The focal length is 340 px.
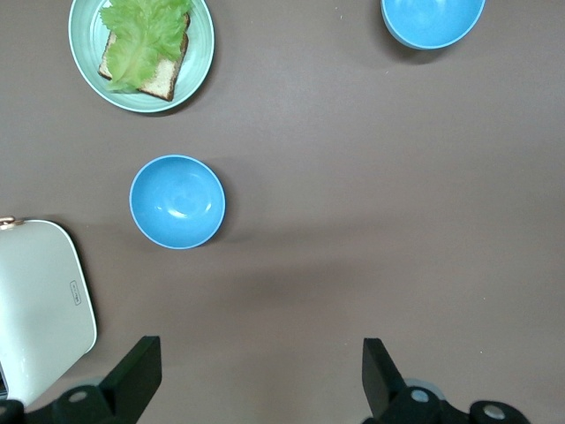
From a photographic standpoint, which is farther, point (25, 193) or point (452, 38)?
point (25, 193)

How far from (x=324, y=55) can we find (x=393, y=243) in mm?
305

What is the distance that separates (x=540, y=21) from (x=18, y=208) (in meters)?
0.832

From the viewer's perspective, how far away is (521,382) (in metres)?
0.593

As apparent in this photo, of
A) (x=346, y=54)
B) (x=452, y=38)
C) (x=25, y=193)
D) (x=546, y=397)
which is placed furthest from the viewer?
(x=546, y=397)

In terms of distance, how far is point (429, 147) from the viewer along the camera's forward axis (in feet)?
1.707

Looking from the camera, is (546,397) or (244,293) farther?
(546,397)

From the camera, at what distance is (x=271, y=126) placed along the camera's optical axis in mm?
515

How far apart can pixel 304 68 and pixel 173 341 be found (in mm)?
487

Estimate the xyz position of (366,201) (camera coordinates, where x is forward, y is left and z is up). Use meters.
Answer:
(0.535, -0.127, 0.022)

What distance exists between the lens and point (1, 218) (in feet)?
1.639

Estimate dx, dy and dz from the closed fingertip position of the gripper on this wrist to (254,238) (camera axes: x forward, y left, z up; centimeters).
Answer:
(38.1, 3.8, 2.7)

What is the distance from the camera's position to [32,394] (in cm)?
42.8

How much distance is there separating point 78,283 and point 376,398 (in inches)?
21.11

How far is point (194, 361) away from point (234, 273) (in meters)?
0.175

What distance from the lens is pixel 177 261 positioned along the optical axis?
55.2 cm

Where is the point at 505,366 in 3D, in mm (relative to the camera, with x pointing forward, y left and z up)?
(587, -381, -260)

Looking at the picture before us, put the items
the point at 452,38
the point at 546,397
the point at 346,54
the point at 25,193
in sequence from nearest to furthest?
the point at 452,38 → the point at 346,54 → the point at 25,193 → the point at 546,397

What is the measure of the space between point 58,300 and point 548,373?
0.800 m

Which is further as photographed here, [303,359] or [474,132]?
[303,359]

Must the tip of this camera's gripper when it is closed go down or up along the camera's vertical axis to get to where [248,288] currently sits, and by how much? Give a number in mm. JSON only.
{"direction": "down", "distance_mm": 56}

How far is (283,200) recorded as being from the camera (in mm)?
534

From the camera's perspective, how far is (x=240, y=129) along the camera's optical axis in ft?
1.690

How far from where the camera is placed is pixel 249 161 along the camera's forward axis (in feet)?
1.718

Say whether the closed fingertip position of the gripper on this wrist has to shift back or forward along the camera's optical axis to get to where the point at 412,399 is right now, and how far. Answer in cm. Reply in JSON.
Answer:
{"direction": "back", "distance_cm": 6.2}

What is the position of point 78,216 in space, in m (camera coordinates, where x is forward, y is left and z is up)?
(0.538, 0.328, -0.002)

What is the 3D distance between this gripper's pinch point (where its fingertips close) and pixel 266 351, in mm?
449
